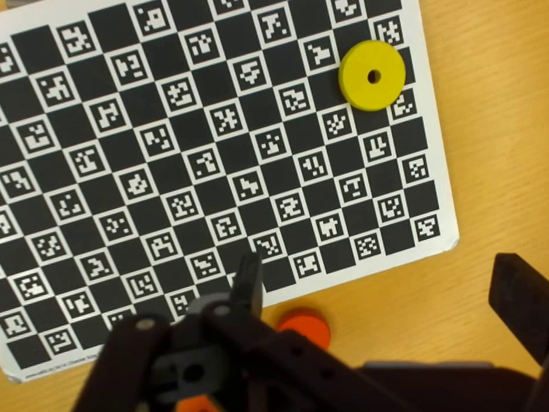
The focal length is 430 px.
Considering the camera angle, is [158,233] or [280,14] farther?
[158,233]

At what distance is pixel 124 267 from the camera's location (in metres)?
0.262

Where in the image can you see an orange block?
(304,328)

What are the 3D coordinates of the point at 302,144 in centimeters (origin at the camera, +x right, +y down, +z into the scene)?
(1.6, -3.6, 24.8)

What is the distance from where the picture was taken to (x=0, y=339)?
269mm

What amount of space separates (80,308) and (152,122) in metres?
0.123

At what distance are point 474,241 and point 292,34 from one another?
0.177 meters

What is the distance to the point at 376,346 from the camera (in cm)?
29.4

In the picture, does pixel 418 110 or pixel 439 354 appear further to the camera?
pixel 439 354

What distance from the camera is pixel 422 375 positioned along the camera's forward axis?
3.59 inches

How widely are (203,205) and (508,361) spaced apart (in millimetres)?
245

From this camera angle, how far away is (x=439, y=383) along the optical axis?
88mm

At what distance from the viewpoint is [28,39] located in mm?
225

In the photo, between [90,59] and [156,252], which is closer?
[90,59]

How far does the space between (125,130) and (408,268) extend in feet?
0.640

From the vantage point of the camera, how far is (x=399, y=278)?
0.284 meters

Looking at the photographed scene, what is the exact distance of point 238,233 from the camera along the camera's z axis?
26.1 cm

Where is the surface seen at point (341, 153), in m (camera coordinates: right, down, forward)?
(0.040, -0.031, 0.251)
